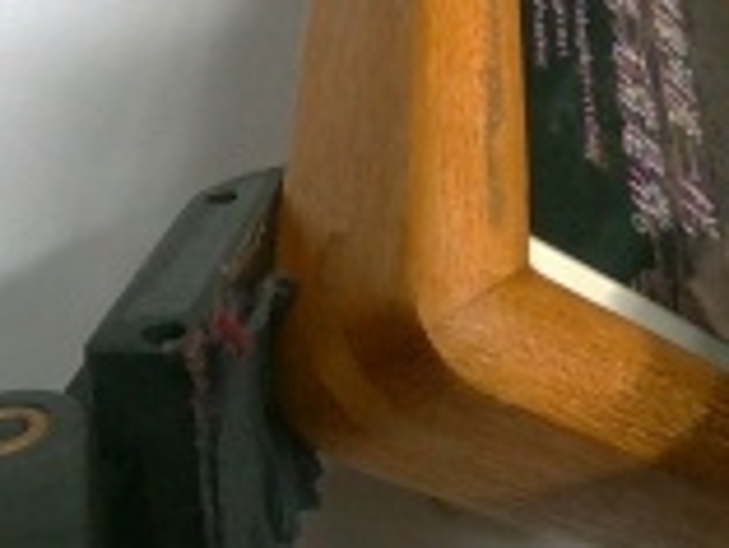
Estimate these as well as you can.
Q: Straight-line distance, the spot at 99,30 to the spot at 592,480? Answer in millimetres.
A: 101 mm
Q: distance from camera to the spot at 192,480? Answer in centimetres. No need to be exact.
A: 7 cm
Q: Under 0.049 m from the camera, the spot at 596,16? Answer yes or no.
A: no
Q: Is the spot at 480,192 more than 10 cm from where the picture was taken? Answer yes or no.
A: no
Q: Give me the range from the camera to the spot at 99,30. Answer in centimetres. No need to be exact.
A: 15 cm
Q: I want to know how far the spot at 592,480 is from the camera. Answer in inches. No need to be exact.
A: 3 in
